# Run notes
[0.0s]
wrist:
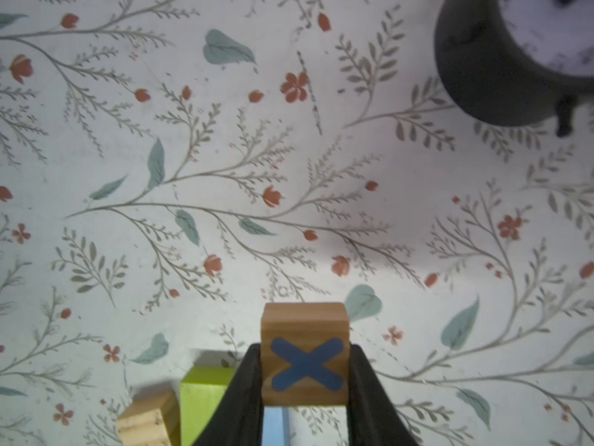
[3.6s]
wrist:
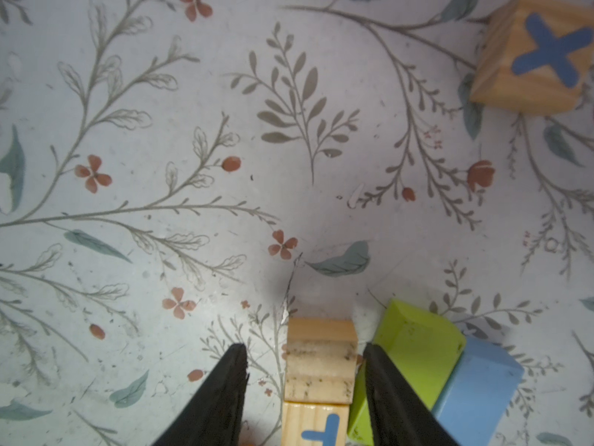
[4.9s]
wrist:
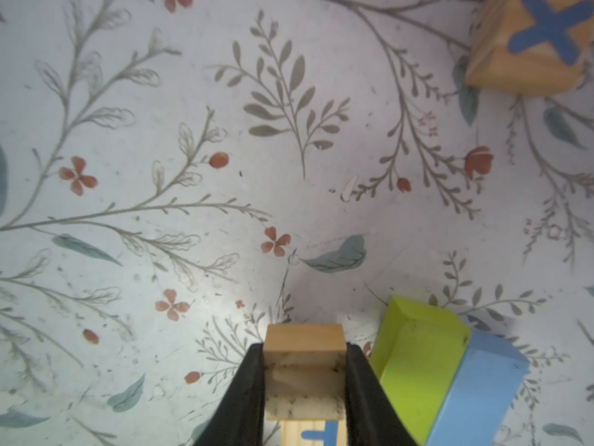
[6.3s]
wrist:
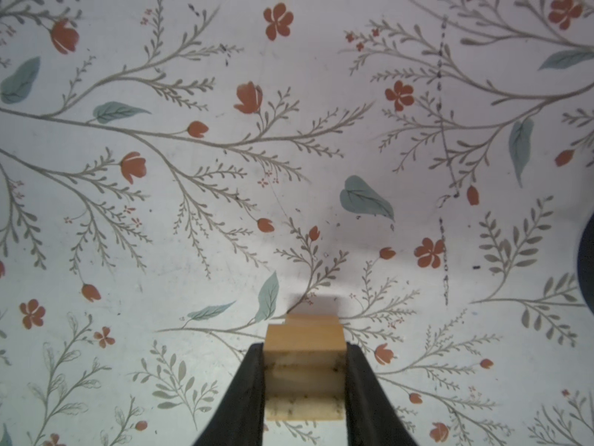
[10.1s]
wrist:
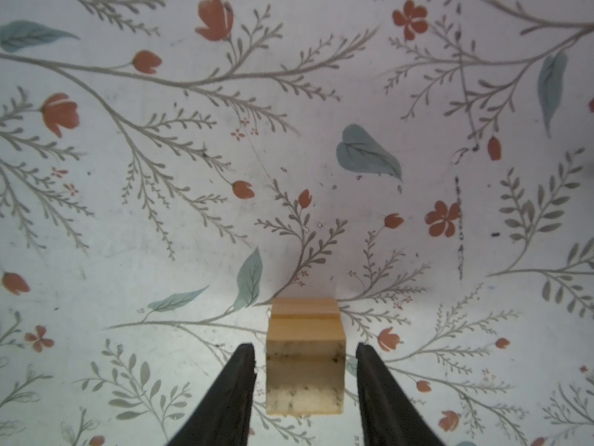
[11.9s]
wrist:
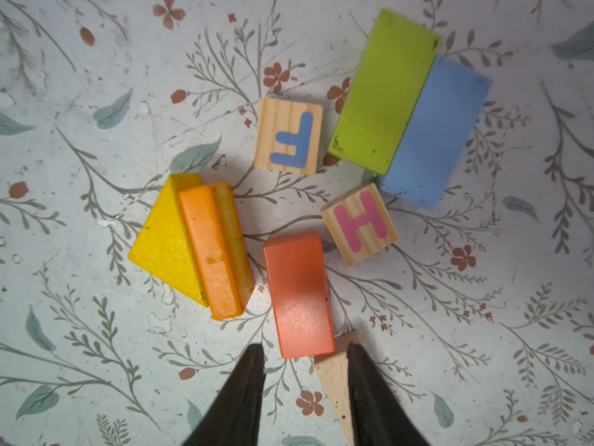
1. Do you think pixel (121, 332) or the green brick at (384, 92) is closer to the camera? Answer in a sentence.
The green brick at (384, 92) is nearer the lens.
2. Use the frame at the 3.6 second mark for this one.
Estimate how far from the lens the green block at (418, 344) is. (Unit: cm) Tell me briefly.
10.3 cm from the camera.
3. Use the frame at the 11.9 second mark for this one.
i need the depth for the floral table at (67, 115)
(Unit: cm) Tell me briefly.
Somewhere near 13.1 cm.
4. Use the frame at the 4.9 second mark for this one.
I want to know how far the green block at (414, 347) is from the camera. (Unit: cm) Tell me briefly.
10.1 cm, roughly.
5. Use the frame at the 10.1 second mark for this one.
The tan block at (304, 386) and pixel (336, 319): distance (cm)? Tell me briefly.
Straight line: 2.6 cm.
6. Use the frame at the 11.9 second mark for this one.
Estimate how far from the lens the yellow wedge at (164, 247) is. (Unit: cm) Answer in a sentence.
It's about 11.2 cm away.
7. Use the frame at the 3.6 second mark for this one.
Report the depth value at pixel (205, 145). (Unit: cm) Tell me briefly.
10.3 cm from the camera.
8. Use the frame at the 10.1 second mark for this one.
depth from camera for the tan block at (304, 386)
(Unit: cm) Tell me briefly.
Around 9.3 cm.
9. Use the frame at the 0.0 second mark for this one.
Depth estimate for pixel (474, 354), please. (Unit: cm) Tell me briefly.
Estimated at 14.3 cm.
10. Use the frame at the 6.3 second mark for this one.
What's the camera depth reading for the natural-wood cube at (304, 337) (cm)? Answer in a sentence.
The camera is 9.5 cm from the natural-wood cube at (304, 337).
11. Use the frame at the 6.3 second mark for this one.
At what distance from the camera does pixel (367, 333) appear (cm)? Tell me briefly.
Depth: 14.4 cm.
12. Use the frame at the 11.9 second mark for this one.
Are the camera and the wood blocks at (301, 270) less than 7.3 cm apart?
nope
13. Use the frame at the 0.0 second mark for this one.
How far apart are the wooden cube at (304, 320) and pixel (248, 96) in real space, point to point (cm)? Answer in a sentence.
It's about 12.2 cm.
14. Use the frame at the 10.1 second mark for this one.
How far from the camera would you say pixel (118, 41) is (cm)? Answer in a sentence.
The depth is 10.3 cm.
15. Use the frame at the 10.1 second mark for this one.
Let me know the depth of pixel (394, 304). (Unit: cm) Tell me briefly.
12.0 cm from the camera.
